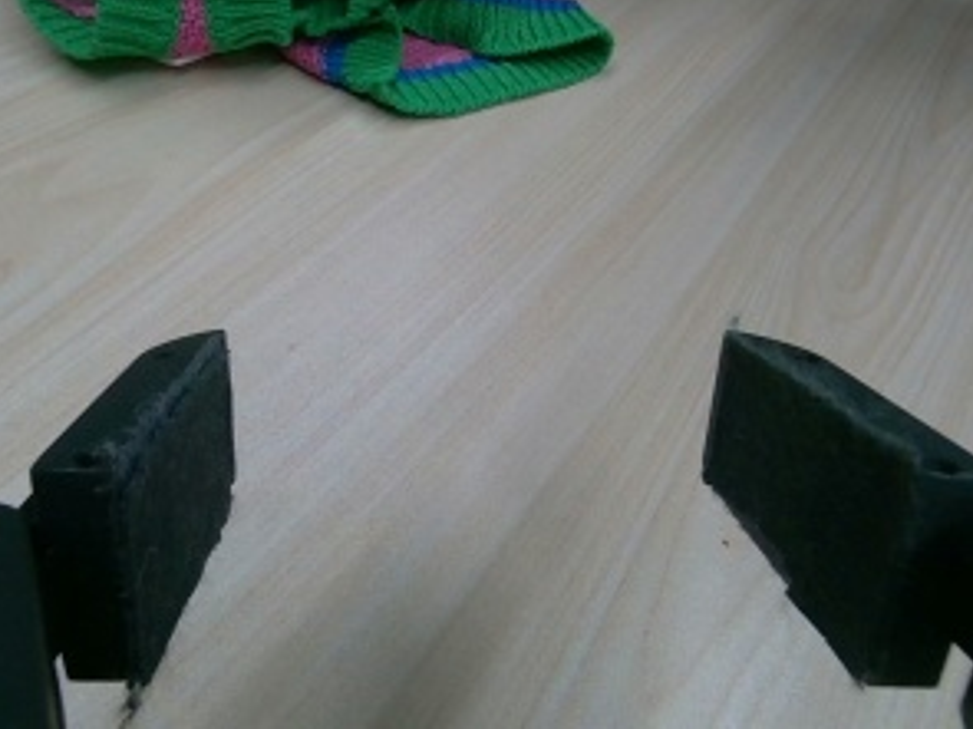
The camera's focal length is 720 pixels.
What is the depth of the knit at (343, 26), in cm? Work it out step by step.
Real size ≈ 18.2 cm
Edge pixels: (34, 26), (598, 26)
Size in the image = 598 - 34 = 564 px
Depth = focal length × real size / size in the image = 720 × 18.2 / 564 = 23.2 cm
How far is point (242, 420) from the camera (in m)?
0.16
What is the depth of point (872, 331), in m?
0.19
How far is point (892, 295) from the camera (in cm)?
20.4
